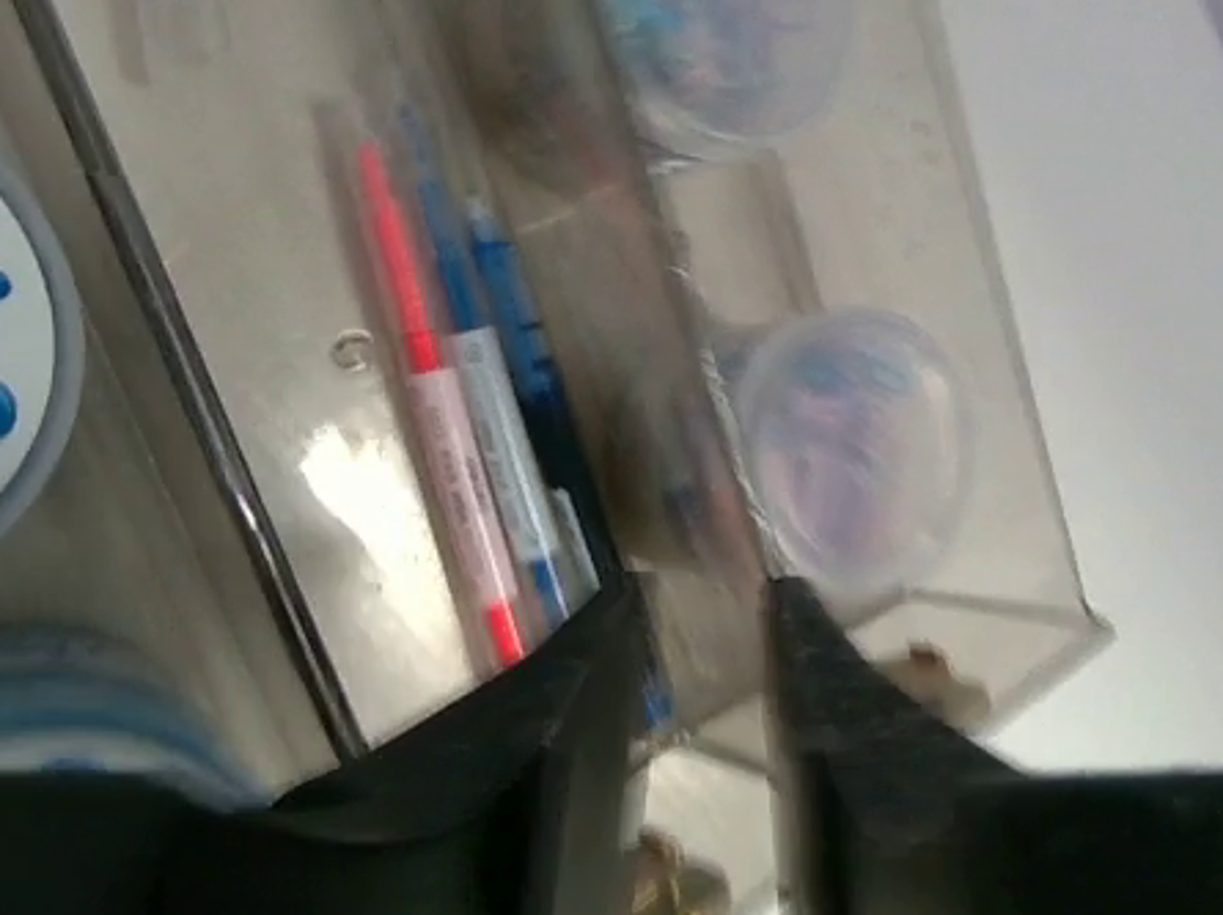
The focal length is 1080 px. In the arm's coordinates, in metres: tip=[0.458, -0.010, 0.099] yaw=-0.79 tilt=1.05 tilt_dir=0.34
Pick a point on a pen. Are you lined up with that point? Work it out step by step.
Pen: at (443, 421)
Spot straight below the gripper: (467, 565)
Gap right in the picture ≈ -0.005 m
Gap up in the picture ≈ 0.029 m
Picture right, in the arm's axes = (cos(yaw), sin(yaw)) = (cos(-0.79), sin(-0.79)) = (0.704, -0.710)
Picture up, in the arm's axes = (-sin(yaw), cos(yaw)) = (0.710, 0.704)
Move = gap right · picture right + gap up · picture up = -0.005 · (0.704, -0.710) + 0.029 · (0.710, 0.704) = (0.017, 0.024) m
New position = tip + move = (0.458, -0.010) + (0.017, 0.024) = (0.475, 0.014) m
Distance to move = √(0.017² + 0.024²) = 0.029 m
Lined up (within 0.02 m)? 0.029 ≥ 0.02, so no
